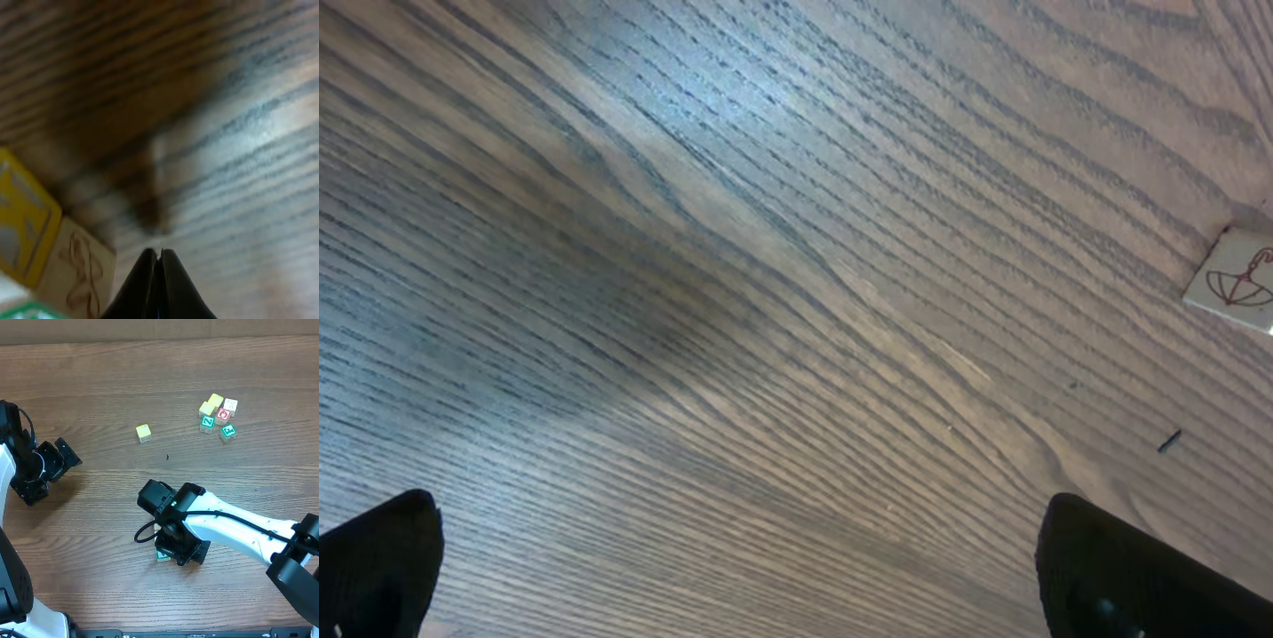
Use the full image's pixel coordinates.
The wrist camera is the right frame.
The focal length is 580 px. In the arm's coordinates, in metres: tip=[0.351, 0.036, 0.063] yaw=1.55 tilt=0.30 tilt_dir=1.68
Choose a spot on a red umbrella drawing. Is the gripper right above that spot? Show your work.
Red umbrella drawing: pixel (1238, 280)
Where the gripper would land: (651, 337)
Error right in the image ≈ 0.205 m
Error up in the image ≈ 0.002 m
Image right, in the arm's axes = (cos(yaw), sin(yaw)) = (cos(1.55), sin(1.55)) = (0.021, 1.000)
Image up, in the arm's axes = (-sin(yaw), cos(yaw)) = (-1.000, 0.021)
Move = error right × image right + error up × image up = 0.205 × (0.021, 1.000) + 0.002 × (-1.000, 0.021) = (0.002, 0.205) m
New position = tip + move = (0.351, 0.036) + (0.002, 0.205) = (0.353, 0.241) m
Distance to move = √(0.002² + 0.205²) = 0.205 m
Lined up (within 0.02 m)? 0.205 ≥ 0.02, so no
